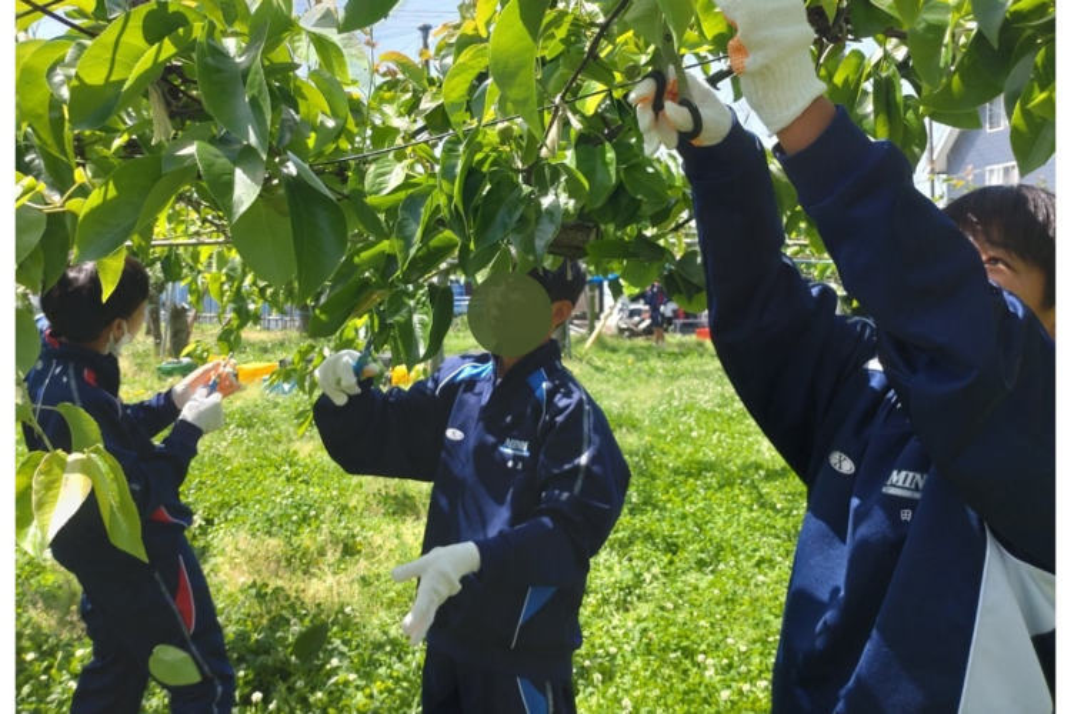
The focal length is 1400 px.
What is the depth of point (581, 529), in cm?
262.7
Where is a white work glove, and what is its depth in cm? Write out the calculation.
Location: (434, 583)
Edges: (403, 631), (466, 541)
Size in pixels = √((466 − 403)² + (631 − 541)²) = 110 px
Actual size ≈ 19.1 cm
Distance = focal length × actual size ÷ size in pixels = 1400 × 19.1 ÷ 110 = 243.1 cm
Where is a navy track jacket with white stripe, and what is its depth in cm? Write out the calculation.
Location: (497, 494)
Edges: (443, 366), (571, 671)
Size in pixels = √((571 − 443)² + (671 − 366)²) = 331 px
Actual size ≈ 65.0 cm
Distance = focal length × actual size ÷ size in pixels = 1400 × 65.0 ÷ 331 = 274.9 cm
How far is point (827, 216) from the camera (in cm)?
168.3
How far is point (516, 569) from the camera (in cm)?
253.0
